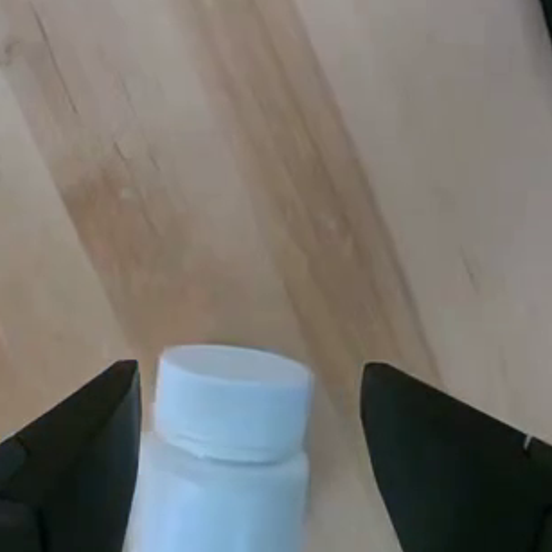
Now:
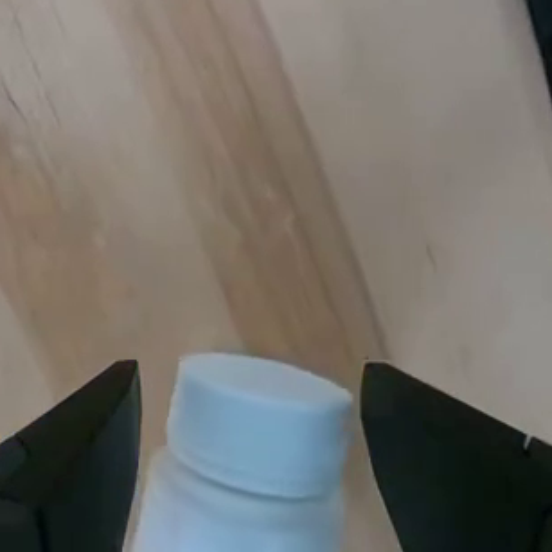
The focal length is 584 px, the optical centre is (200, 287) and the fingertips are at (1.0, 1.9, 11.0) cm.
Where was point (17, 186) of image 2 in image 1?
[123, 220]
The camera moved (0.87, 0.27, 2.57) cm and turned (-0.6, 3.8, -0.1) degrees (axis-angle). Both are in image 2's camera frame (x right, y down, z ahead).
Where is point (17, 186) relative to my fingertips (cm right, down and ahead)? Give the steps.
In image 1: (123, 220)
Lens distortion: small
Corrected for the turn = (123, 220) rotated by (0.6, -3.8, 0.1) degrees = (83, 213)
Parallax in x = 83 - 17 = 66 px
Pixels from centre = 83 - 200 = -117 px
Depth = (focal length * move right - pixels from centre * move ahead) / parallax = (584 * 0.87 - (-117) * 2.57) / 66 = (508.08 - (-300.69)) / 66 = 808.77 / 66 = 12.3 cm
Right of the camera = (x - centre x) * depth / focal length = (17 - 200) * 12.3 / 584 = -3.9 cm
Down from the camera = (y - centre y) * depth / focal length = (186 - 287) * 12.3 / 584 = -2.1 cm
From the fingertips = (right, down, depth) - fingertips = (-3.9, -2.1, 12.3) - (1.0, 1.9, 11.0) = (-4.9, -4.0, 1.3) cm
Between the fingers? no
